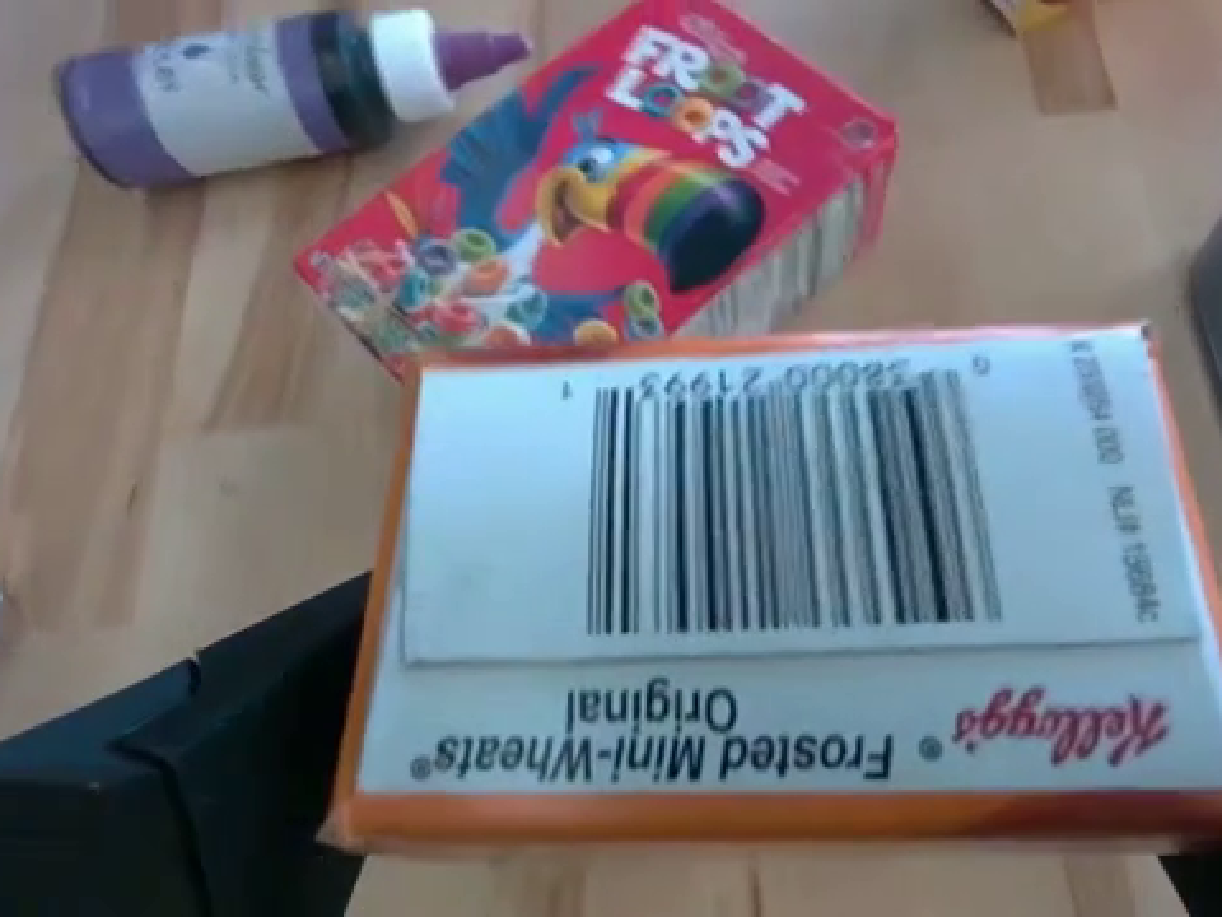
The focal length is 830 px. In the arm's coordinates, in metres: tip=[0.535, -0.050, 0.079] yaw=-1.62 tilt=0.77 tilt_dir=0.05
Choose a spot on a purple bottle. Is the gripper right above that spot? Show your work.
Purple bottle: at (258, 90)
Going straight down, the gripper lands at: (764, 596)
Offset right in the picture: about -0.124 m
Offset up in the picture: about 0.143 m
Picture right, in the arm's axes = (cos(yaw), sin(yaw)) = (cos(-1.62), sin(-1.62)) = (-0.049, -0.999)
Picture up, in the arm's axes = (-sin(yaw), cos(yaw)) = (0.999, -0.049)
Move = offset right * picture right + offset up * picture up = -0.124 * (-0.049, -0.999) + 0.143 * (0.999, -0.049) = (0.149, 0.117) m
Goal = tip + move = (0.535, -0.050) + (0.149, 0.117) = (0.684, 0.067) m
Distance to move = sqrt(0.149^2 + 0.117^2) = 0.189 m
Lined up (within 0.02 m)? 0.189 >= 0.02, so no
